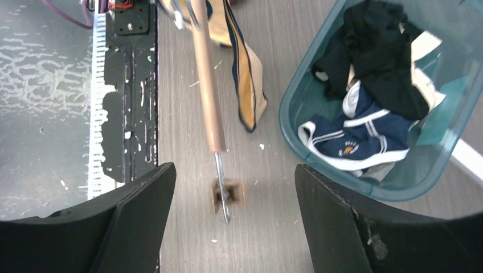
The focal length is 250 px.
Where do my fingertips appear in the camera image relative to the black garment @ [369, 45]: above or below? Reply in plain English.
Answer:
In the camera image, the fingertips are below the black garment @ [369, 45].
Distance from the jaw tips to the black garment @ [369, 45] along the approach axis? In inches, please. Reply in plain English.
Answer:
Estimated 10.4 in.
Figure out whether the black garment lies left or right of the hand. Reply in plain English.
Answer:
It's right for the black garment.
